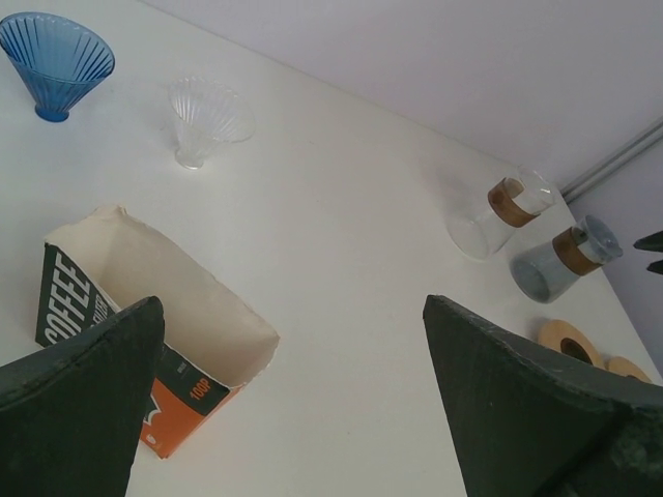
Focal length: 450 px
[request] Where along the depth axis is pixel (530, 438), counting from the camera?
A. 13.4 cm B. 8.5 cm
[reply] B
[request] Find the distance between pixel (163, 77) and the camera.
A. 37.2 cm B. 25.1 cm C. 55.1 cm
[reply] C
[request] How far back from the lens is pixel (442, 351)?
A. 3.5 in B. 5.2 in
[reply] B
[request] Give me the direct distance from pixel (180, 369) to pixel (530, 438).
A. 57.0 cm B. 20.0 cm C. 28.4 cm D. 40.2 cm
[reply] B
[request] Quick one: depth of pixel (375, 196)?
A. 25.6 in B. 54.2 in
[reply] A
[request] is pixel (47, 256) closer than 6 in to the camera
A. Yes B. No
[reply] B
